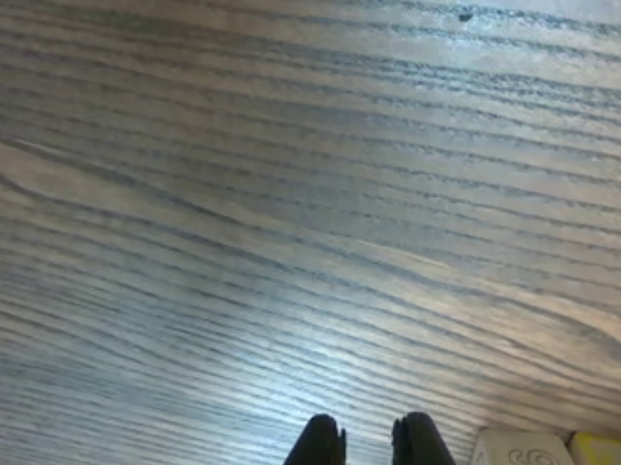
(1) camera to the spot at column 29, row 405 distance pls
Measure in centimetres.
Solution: approximately 21.5cm
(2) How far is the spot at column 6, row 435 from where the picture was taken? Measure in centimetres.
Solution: approximately 22.1cm
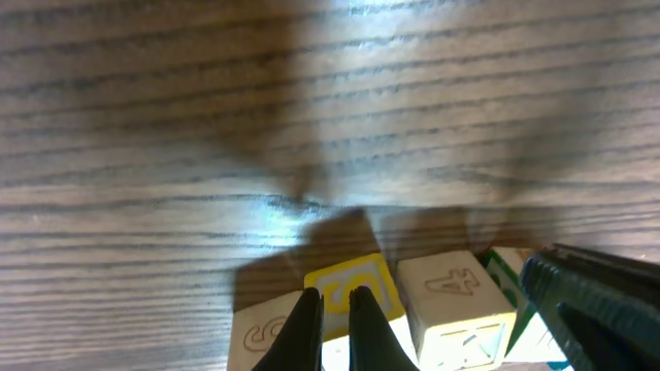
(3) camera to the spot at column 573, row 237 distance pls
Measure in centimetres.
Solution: approximately 13.4cm
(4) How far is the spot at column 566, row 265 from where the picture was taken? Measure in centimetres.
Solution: approximately 9.1cm
